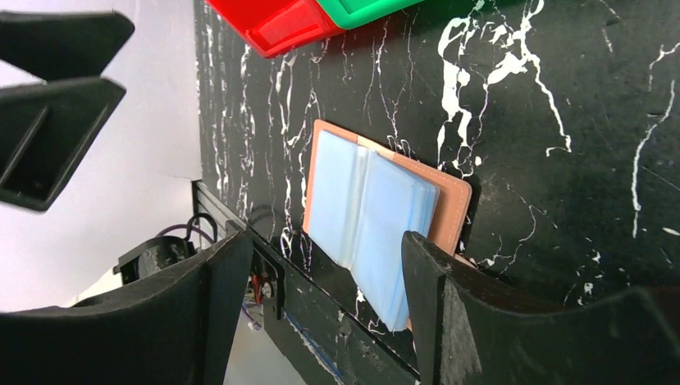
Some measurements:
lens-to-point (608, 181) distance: 133 mm
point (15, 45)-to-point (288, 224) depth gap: 146 mm
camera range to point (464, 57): 180 mm
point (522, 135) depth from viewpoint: 159 mm
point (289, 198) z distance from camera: 369 mm
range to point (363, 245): 247 mm
